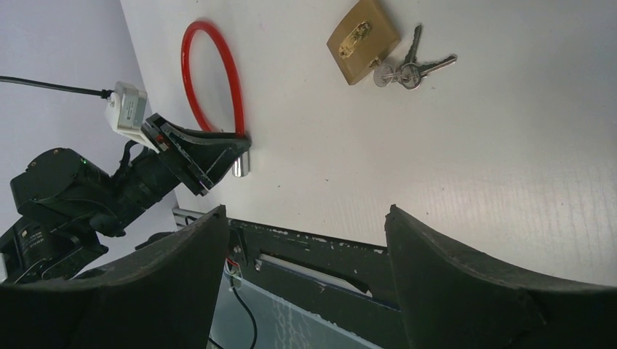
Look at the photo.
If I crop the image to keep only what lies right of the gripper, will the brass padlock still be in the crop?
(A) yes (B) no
A
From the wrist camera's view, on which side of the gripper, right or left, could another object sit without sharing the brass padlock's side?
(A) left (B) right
A
